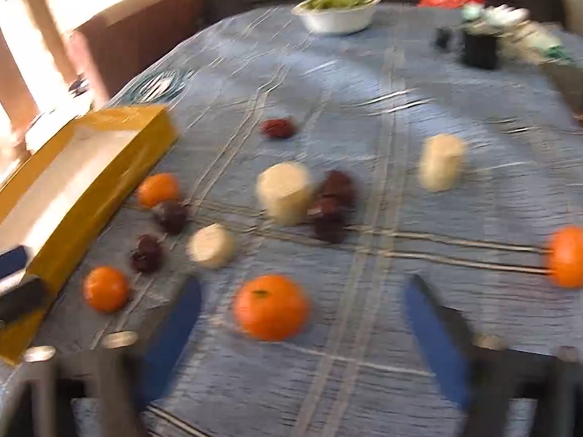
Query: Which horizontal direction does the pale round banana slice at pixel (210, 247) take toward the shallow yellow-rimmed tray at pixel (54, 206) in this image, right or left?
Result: Left
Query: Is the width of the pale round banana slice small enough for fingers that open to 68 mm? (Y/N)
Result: Y
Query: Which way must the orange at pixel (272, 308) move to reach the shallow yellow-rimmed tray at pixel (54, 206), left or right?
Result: Left
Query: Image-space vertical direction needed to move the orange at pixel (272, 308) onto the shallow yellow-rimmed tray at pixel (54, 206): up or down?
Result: Up
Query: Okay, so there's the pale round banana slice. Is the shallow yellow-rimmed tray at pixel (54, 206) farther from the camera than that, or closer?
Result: Farther
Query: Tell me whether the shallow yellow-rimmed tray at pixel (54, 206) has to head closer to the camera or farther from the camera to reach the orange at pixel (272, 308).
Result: Closer
